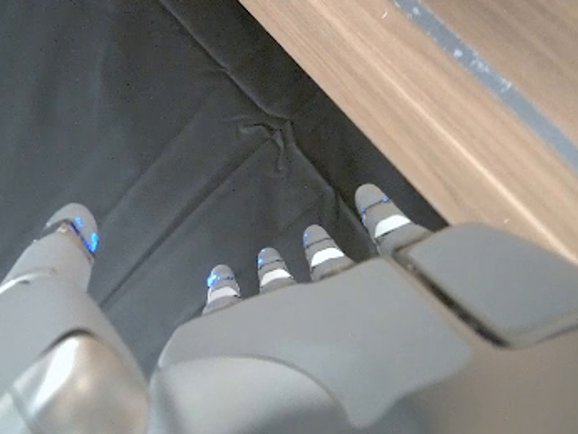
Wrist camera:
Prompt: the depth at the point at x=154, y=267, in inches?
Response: 20.8

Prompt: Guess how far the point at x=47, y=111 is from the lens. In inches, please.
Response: 21.4

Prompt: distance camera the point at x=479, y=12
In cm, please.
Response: 22.3

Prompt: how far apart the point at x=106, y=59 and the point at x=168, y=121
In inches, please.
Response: 5.7

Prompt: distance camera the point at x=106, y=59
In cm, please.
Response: 54.4

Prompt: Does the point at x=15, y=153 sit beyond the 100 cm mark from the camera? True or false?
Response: false

